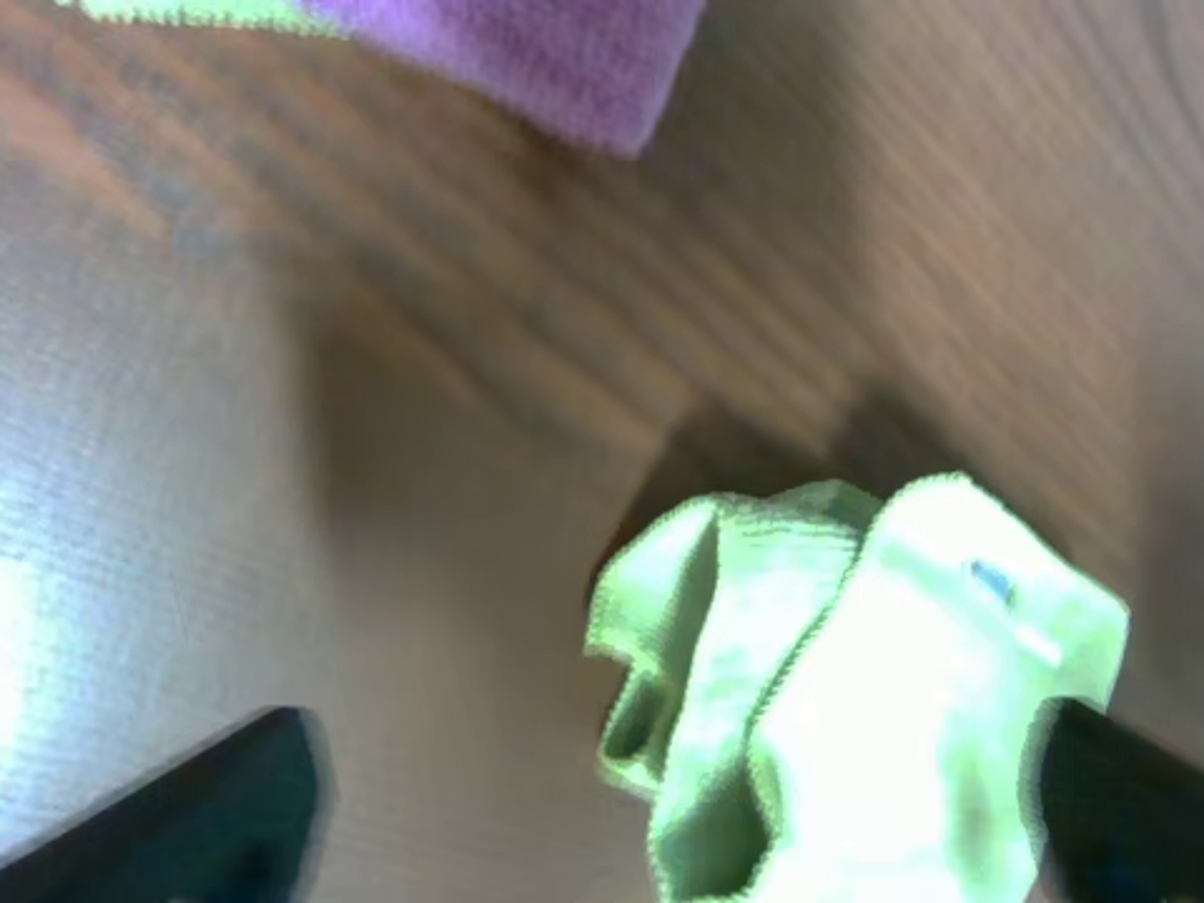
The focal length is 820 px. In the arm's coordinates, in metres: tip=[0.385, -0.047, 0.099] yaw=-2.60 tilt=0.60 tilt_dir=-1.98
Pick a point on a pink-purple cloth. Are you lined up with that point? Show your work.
Pink-purple cloth: at (573, 61)
Where the gripper would land if lowered straight down: (431, 549)
Error right in the image ≈ 0.019 m
Error up in the image ≈ 0.099 m
Image right, in the arm's axes = (cos(yaw), sin(yaw)) = (cos(-2.60), sin(-2.60)) = (-0.857, -0.516)
Image up, in the arm's axes = (-sin(yaw), cos(yaw)) = (0.516, -0.857)
Move = error right · image right + error up · image up = 0.019 · (-0.857, -0.516) + 0.099 · (0.516, -0.857) = (0.035, -0.095) m
Goal = tip + move = (0.385, -0.047) + (0.035, -0.095) = (0.420, -0.142) m
Length of the move = √(0.035² + (-0.095)²) = 0.101 m
Lined up (within 0.02 m)? 0.101 ≥ 0.02, so no
